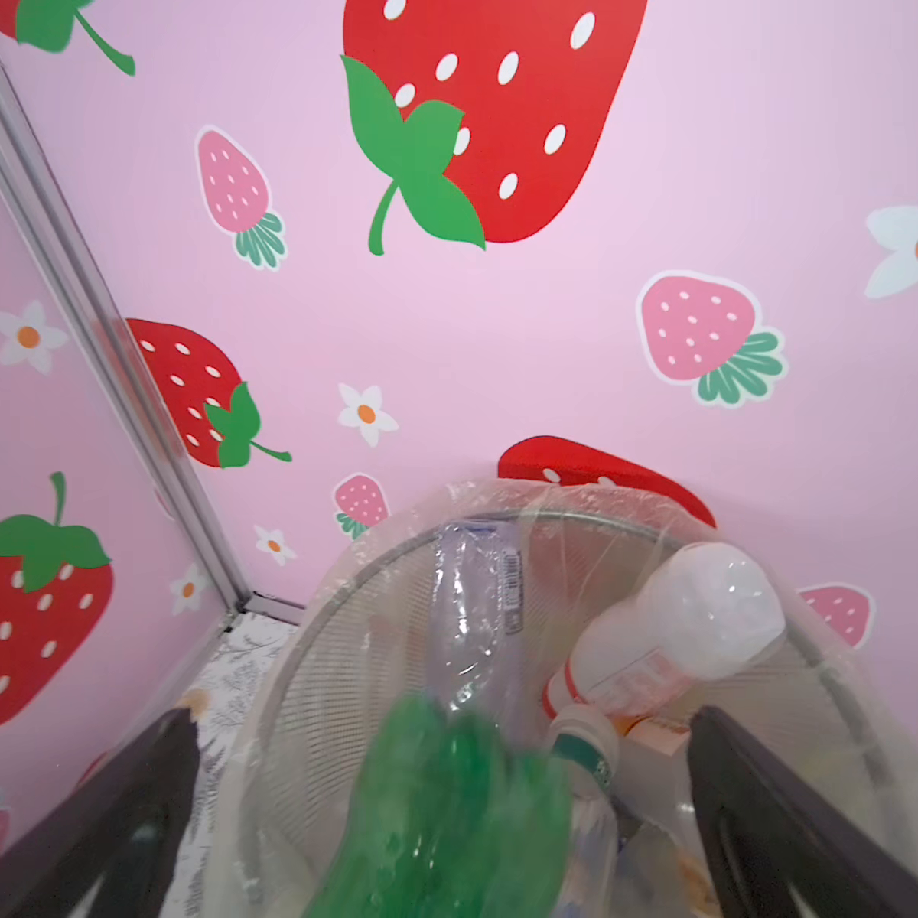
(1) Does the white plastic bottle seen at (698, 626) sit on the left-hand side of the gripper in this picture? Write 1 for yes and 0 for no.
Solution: 0
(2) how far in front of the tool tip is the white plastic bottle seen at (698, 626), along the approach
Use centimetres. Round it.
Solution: Looks like 11 cm.
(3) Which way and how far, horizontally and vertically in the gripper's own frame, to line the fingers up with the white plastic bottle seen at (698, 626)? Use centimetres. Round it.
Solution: Move 12 cm to the right and 9 cm down.
